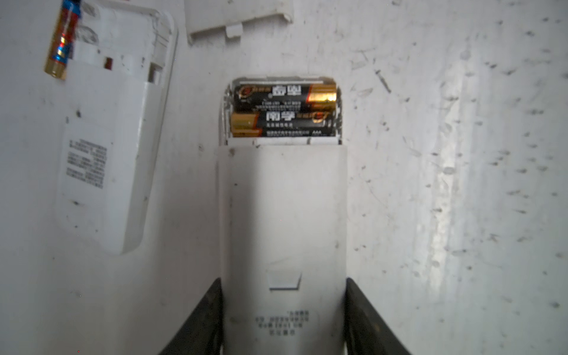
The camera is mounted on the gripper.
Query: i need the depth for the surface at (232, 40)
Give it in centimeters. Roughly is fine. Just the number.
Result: 10
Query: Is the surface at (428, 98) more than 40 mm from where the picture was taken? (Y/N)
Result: Y
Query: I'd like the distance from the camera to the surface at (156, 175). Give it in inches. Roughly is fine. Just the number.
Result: 5
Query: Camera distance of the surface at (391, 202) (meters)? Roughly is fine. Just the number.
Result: 0.09
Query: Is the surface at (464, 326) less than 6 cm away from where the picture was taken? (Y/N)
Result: N
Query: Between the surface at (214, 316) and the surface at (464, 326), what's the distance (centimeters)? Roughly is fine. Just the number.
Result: 11
